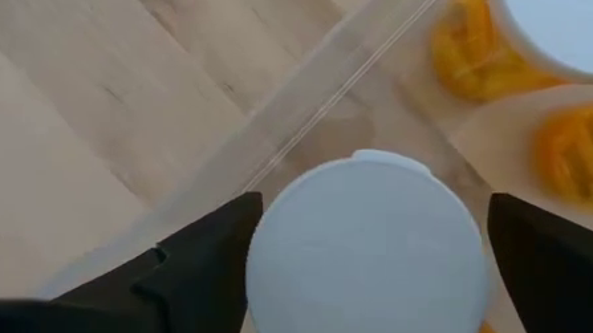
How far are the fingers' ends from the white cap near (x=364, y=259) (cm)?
3.1 cm.

